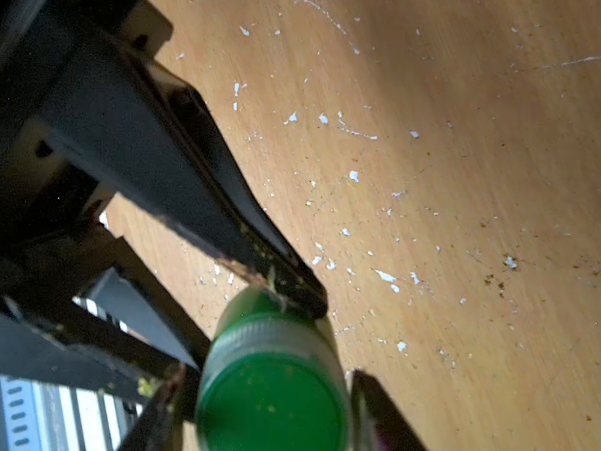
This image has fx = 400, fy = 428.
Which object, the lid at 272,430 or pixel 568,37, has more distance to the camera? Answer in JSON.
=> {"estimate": "pixel 568,37"}
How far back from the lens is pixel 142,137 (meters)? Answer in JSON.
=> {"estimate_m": 0.079}
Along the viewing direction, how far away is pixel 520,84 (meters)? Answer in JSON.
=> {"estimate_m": 0.288}
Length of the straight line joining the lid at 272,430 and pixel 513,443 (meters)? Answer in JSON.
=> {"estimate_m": 0.262}
